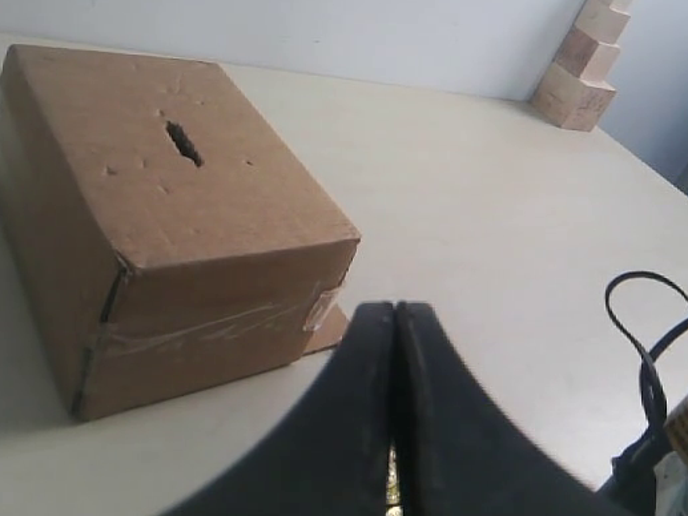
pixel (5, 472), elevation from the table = 0 in
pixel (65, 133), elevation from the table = 4 in
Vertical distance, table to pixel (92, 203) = 4 in
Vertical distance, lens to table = 12 in
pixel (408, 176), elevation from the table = 0 in
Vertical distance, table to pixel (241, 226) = 4 in
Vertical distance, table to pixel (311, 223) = 4 in
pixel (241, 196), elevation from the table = 4 in
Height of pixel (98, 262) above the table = 4 in
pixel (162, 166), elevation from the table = 4 in
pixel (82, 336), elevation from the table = 2 in
